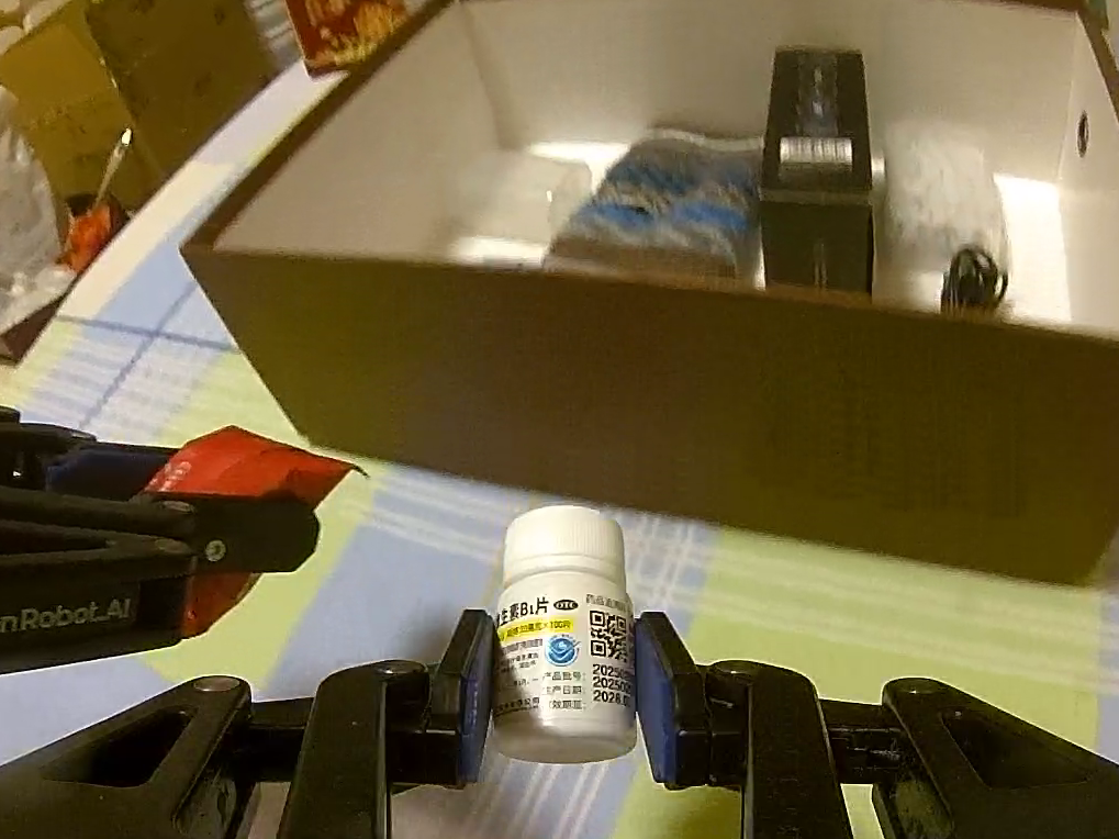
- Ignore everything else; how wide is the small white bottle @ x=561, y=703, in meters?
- 0.021 m.
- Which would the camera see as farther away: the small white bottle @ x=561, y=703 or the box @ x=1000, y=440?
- The box.
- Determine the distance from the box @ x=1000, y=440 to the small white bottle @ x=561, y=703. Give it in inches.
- 6.3 in.
